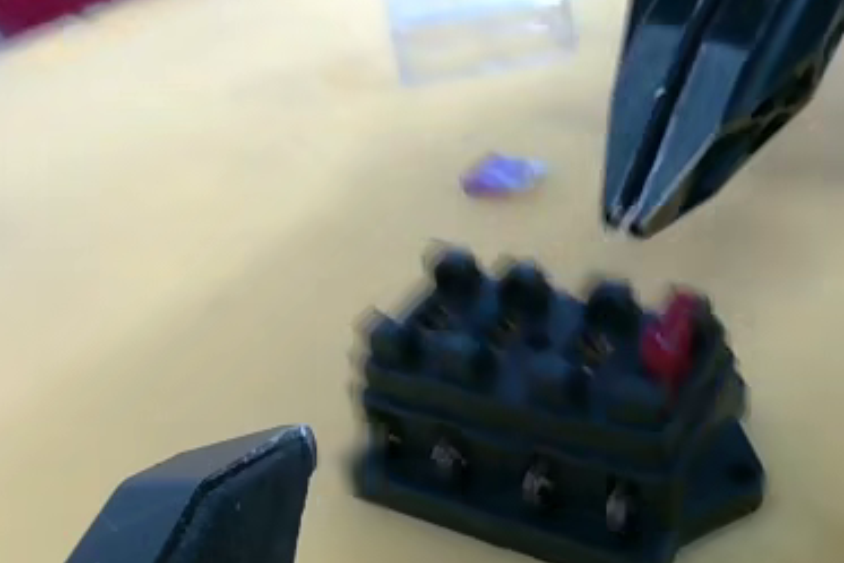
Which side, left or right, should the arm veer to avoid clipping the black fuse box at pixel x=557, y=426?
left
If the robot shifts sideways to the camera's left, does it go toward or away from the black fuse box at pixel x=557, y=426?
away from
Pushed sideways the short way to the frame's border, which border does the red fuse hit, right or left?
right
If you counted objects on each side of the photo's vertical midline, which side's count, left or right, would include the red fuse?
right
